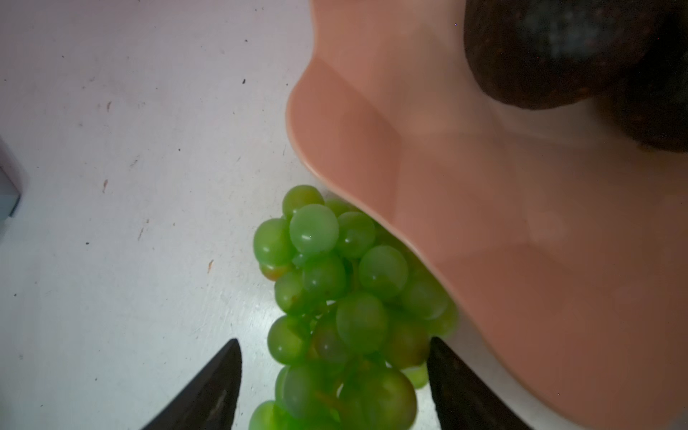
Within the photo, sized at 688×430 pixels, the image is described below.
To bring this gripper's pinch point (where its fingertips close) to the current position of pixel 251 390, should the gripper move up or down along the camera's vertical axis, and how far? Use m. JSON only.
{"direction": "down", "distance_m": 0.054}

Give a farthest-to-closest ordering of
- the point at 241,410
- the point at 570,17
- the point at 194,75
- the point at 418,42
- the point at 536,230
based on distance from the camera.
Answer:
the point at 194,75
the point at 241,410
the point at 418,42
the point at 536,230
the point at 570,17

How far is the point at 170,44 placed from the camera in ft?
0.625

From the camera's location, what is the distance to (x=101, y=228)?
0.197m

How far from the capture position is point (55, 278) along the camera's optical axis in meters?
0.208

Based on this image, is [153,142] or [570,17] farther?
[153,142]

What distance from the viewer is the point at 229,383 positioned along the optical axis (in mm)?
81

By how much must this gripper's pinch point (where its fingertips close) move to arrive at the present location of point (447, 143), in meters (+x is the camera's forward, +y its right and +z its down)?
(0.019, 0.056, -0.081)

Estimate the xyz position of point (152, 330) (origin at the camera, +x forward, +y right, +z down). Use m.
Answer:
(0.176, -0.130, 0.080)

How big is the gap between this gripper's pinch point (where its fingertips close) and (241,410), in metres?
0.104

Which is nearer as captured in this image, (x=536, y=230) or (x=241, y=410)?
(x=536, y=230)

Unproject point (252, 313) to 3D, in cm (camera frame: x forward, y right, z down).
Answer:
(15.5, -5.0, 6.0)

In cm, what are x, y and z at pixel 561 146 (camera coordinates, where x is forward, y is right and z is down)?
(11.1, 10.6, -2.9)

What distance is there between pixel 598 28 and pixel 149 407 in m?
0.294

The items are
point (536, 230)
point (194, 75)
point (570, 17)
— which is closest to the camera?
point (570, 17)

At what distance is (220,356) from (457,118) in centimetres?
13.9

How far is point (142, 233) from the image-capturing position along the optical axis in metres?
0.185

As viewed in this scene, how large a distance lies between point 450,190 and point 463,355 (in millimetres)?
81

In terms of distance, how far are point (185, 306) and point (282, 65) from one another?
170 millimetres

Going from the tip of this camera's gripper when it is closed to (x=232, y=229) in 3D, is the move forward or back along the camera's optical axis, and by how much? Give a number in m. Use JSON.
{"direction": "forward", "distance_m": 0.069}

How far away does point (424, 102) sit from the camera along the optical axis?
0.382 ft

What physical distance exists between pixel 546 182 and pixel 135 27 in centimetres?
30.8

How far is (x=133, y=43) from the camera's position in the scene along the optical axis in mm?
202

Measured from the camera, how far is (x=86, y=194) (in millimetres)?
205

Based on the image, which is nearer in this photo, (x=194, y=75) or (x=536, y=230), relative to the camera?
(x=536, y=230)

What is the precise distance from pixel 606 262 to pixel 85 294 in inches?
12.79

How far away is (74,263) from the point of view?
0.666 feet
